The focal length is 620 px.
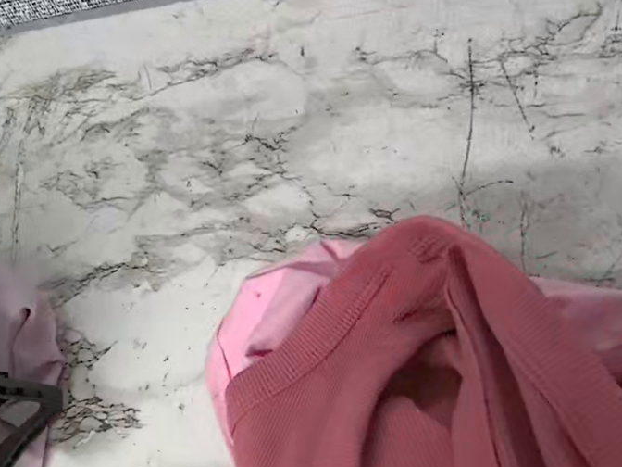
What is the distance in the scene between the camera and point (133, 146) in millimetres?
459

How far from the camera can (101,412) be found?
360 millimetres

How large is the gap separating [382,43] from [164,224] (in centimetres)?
18.1

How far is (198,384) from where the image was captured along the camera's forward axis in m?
0.347

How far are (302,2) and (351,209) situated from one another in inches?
6.98

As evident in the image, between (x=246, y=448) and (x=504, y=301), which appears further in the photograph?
(x=246, y=448)

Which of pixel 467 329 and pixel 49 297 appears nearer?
pixel 467 329

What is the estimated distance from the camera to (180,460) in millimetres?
328

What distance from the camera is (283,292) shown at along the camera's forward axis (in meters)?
0.301

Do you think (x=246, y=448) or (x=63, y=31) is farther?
(x=63, y=31)

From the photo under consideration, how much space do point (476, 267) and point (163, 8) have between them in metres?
0.392

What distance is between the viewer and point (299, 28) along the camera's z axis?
0.456 m

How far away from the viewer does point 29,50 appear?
0.565 metres

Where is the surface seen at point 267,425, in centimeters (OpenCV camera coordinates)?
(-1.8, 7.3, 24.3)

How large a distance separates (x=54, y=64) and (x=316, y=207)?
302 millimetres

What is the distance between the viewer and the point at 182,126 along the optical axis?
0.451m

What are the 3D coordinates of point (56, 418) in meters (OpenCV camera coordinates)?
(-0.155, 0.106, 0.368)

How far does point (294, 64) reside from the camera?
440 millimetres

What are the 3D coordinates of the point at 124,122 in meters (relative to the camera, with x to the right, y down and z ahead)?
(-0.141, -0.076, 0.475)

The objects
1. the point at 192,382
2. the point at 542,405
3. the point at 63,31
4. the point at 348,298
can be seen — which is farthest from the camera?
the point at 63,31

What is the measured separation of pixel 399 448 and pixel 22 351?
0.927 ft

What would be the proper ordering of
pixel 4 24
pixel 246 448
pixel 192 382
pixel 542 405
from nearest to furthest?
pixel 542 405
pixel 246 448
pixel 192 382
pixel 4 24

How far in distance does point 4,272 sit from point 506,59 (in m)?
0.348
